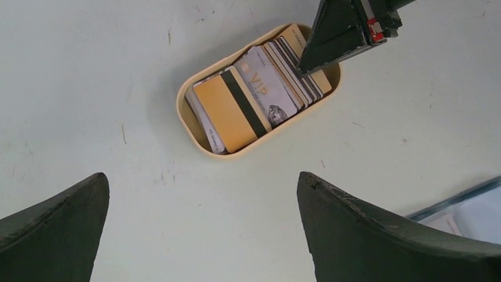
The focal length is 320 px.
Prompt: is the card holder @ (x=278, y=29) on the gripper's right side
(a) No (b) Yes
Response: (b)

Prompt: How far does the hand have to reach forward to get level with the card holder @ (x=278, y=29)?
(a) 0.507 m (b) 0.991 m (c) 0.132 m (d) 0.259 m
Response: (d)

